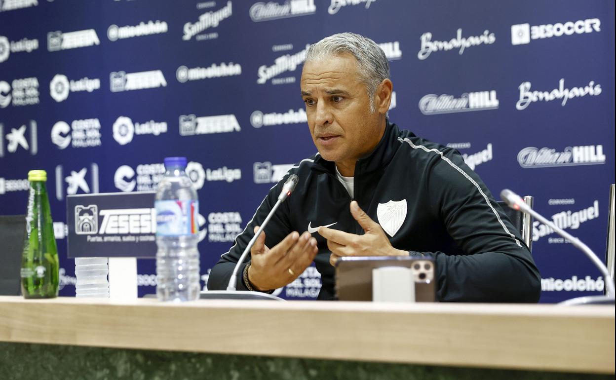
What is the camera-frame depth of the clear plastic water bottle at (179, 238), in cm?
345.8
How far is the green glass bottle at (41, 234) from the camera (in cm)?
357.0
